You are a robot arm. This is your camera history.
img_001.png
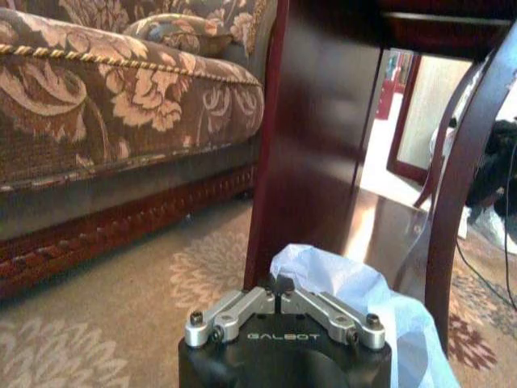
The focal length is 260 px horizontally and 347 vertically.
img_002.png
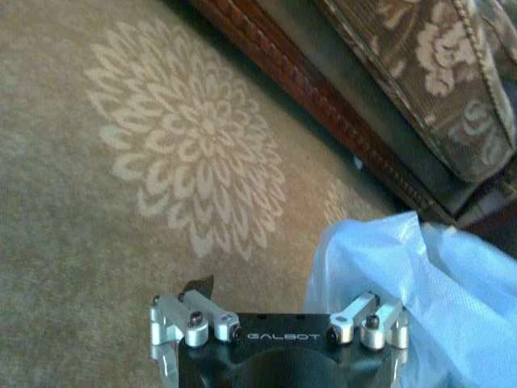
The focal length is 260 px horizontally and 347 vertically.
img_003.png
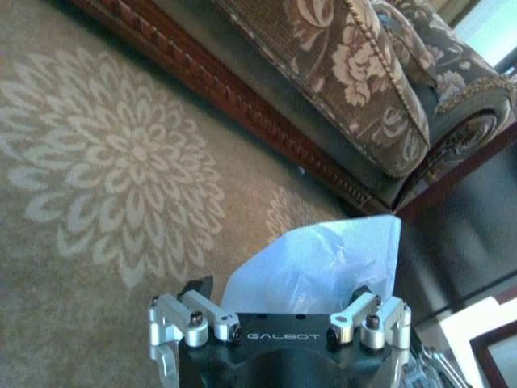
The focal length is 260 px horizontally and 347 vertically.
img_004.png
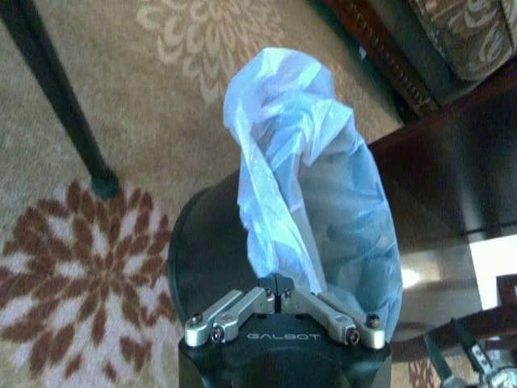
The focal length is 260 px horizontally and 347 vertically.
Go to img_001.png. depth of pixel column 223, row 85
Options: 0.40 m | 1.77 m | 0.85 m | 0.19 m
0.85 m
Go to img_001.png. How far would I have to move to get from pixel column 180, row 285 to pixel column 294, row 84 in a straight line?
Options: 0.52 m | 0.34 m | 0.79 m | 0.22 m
0.52 m
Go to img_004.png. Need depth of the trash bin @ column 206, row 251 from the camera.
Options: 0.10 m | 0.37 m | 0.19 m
0.37 m
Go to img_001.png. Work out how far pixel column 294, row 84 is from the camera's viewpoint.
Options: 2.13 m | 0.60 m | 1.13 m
0.60 m
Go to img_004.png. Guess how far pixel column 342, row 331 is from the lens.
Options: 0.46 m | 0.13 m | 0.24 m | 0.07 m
0.13 m
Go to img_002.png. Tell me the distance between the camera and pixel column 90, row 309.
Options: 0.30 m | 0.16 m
0.30 m
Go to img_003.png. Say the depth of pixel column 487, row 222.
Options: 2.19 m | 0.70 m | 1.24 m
0.70 m
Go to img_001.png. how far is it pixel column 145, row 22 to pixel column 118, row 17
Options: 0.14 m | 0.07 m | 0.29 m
0.29 m
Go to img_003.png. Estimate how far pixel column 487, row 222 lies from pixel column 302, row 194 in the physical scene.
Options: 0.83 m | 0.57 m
0.57 m
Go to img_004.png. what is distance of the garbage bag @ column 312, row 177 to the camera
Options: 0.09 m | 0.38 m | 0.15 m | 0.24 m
0.38 m
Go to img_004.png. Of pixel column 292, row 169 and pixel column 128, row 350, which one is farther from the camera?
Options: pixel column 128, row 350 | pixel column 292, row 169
pixel column 128, row 350
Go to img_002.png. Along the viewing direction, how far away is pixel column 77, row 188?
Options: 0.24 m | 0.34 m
0.34 m
